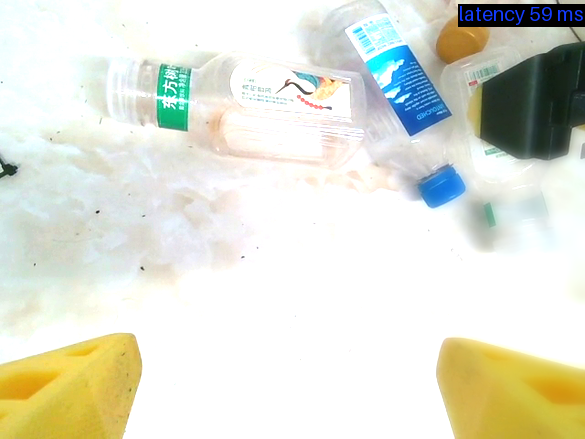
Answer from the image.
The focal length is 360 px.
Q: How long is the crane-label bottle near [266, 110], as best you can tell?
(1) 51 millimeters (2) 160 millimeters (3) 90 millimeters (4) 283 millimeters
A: (2)
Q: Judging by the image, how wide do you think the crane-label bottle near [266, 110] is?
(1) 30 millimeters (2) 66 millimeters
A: (2)
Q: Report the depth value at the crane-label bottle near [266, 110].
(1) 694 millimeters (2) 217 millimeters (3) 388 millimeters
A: (2)
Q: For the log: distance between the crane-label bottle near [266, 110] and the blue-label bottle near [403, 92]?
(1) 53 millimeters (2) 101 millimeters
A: (2)
